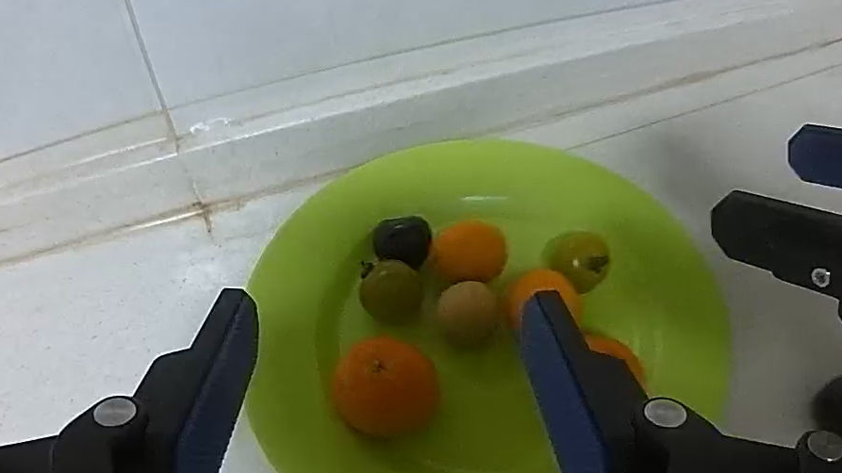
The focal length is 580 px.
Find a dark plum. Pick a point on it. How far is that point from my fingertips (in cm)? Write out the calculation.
Where the fingertips would meet: pixel (388, 304), depth ~ 13.1 cm
Dark plum: pixel (402, 238), depth ~ 26.2 cm
Ahead = object depth - fingertip depth = 26.2 - 13.1 = 13.1 cm
Right of the fingertips ~ 0.6 cm
Down from the fingertips ~ 0.4 cm
Distance = sqrt(ahead**2 + right**2 + down**2) = sqrt(13.1**2 + 0.6**2 + 0.4**2) = 13.1 cm
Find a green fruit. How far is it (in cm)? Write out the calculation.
Location: (391, 289)
Opposite edges: (358, 293), (423, 293)
Apparent size = 423 - 358 = 65 px
Actual size ~ 2.8 cm
Distance from the camera = focal length * actual size / apparent size = 580 * 2.8 / 65 = 25.0 cm
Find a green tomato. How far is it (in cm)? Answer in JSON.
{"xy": [577, 258], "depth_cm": 24.5}
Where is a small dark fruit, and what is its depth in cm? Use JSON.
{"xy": [837, 399], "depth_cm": 18.0}
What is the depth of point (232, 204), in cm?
31.8
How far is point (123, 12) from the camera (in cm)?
24.5
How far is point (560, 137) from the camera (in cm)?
34.3
